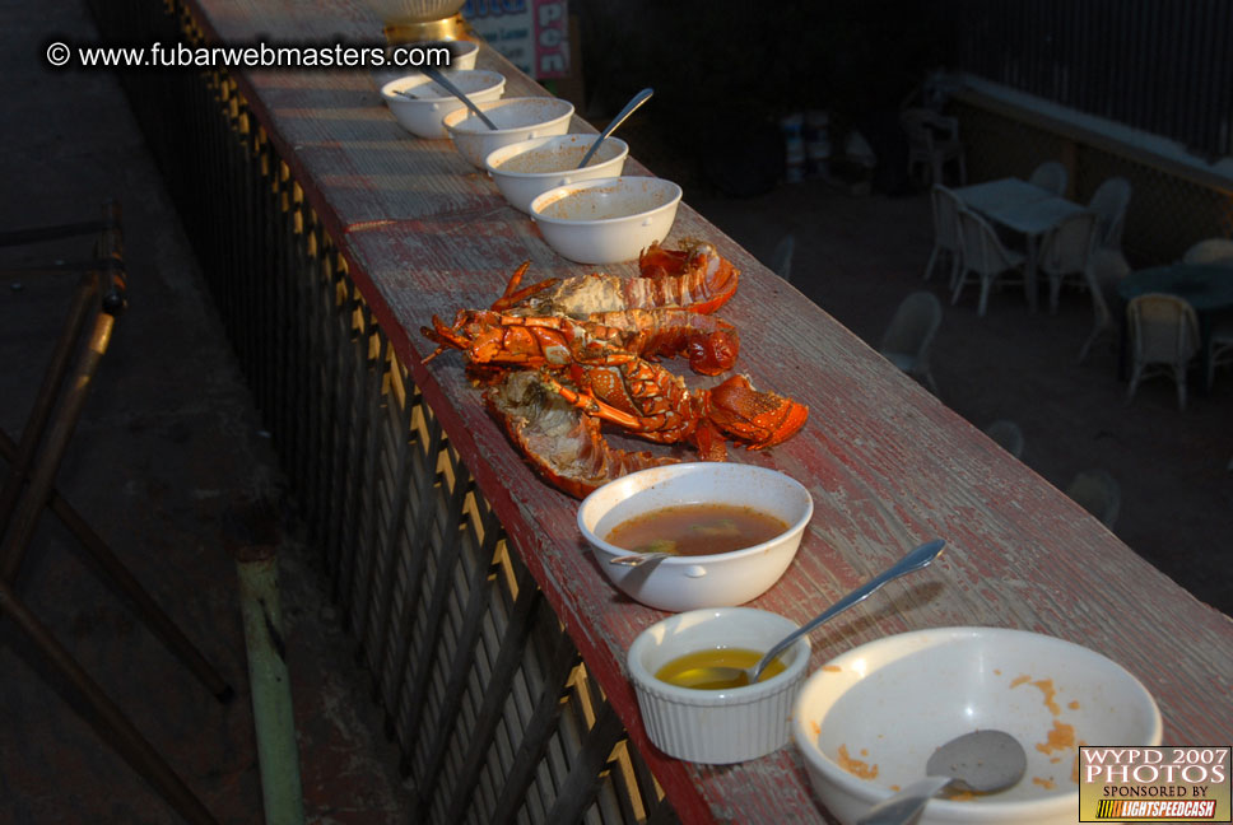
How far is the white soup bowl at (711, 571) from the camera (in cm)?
128.5
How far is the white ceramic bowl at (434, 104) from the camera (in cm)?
286.3
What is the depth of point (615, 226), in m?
2.109
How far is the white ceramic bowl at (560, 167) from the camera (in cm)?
238.9
